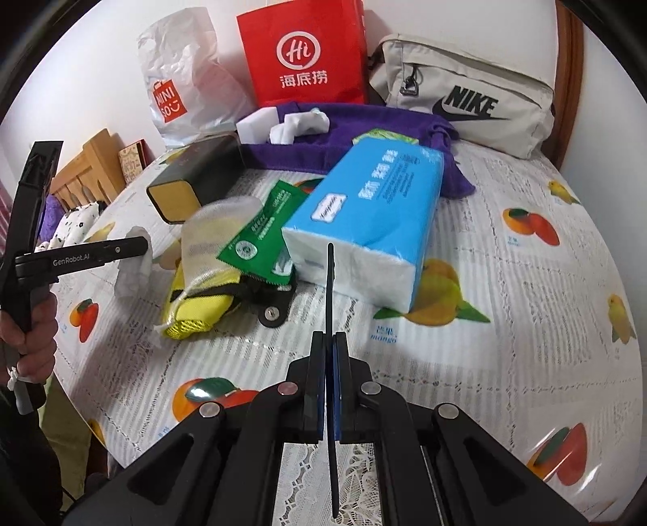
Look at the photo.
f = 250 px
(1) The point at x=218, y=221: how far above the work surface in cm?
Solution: Approx. 2.8 cm
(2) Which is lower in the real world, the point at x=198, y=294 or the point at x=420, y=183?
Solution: The point at x=198, y=294
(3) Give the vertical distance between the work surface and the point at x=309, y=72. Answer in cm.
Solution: Approx. 10.7 cm
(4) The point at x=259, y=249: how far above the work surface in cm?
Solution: Approx. 2.8 cm
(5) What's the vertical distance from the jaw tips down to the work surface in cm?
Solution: Approx. 3.1 cm
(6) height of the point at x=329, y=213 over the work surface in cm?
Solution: Approx. 5.7 cm
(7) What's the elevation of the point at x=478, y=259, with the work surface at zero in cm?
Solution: Approx. 0.0 cm
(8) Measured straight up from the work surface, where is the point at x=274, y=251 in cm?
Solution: Approx. 2.2 cm
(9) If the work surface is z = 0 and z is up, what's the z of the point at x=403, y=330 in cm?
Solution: Approx. 0.0 cm
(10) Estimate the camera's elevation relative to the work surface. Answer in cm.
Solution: Approx. 15.5 cm
